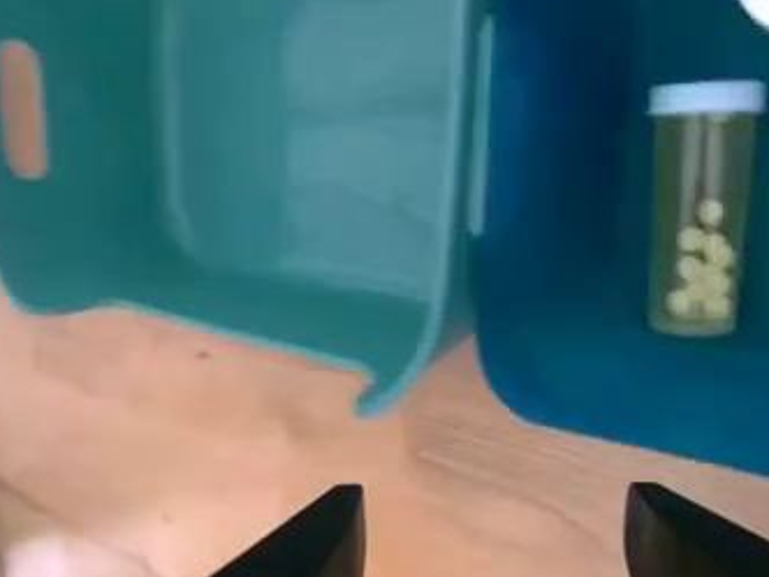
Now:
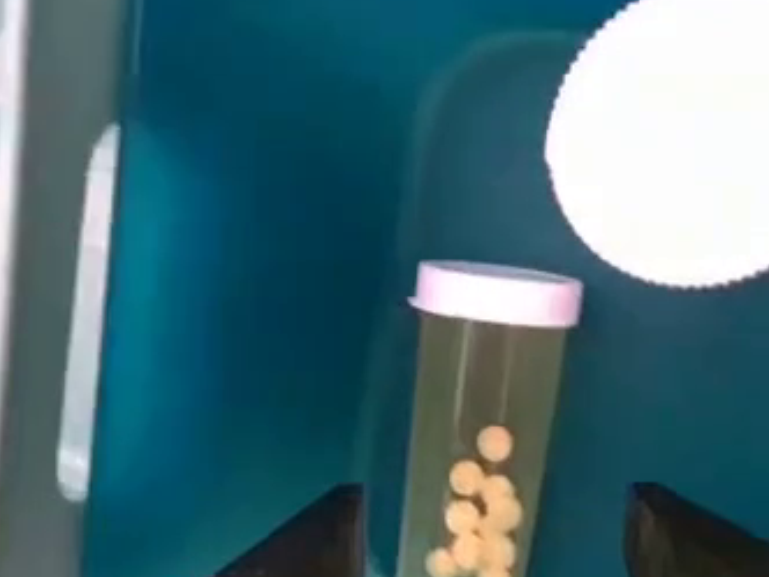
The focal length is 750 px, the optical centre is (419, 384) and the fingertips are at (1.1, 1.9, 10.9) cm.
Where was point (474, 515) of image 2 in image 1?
[699, 265]
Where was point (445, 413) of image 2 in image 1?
[675, 196]
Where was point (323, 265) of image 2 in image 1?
[589, 103]
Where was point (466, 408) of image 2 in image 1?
[689, 190]
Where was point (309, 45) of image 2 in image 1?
out of view
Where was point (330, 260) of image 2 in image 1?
[592, 100]
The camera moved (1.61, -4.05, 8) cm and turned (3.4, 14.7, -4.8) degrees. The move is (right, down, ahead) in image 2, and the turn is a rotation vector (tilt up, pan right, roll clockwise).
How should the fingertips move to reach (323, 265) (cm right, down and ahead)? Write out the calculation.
In image 1: (589, 103)
Lens distortion: small
Without the rotation = (589, 103) rotated by (-3.4, -14.7, 4.8) degrees = (412, 166)
Parallax in y = 166 - 265 = -99 px
Pixels from centre = 166 - 384 = -218 px
Depth = (focal length · move down - pixels from centre · move ahead) / parallax = (750 · (-4.05) - (-218) · 8) / (-99) = (-3037.5 - (-1744)) / (-99) = -1293.5 / (-99) = 13.1 cm
Right of the camera = (x - centre x) · depth / focal length = (323 - 419) · 13.1 / 750 = -1.7 cm
Down from the camera = (y - centre y) · depth / focal length = (265 - 384) · 13.1 / 750 = -2.1 cm
Offset = (right, down, depth) - fingertips = (-1.7, -2.1, 13.1) - (1.1, 1.9, 10.9) = (-2.8, -4.0, 2.2) cm
Would the fingertips close on that exact spot? no
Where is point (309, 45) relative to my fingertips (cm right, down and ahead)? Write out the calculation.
In image 1: out of view, so can't triangulate
Depth ≈ 10.4 cm
Right of the camera = (x - centre x) · depth / focal length = (309 - 419) · 10.4 / 750 = -1.5 cm
Down from the camera = (y - centre y) · depth / focal length = (45 - 384) · 10.4 / 750 = -4.7 cm
Offset = (right, down, depth) - fingertips = (-1.5, -4.7, 10.4) - (1.1, 1.9, 10.9) = (-2.6, -6.6, -0.5) cm
Would the fingertips close on that exact spot? no
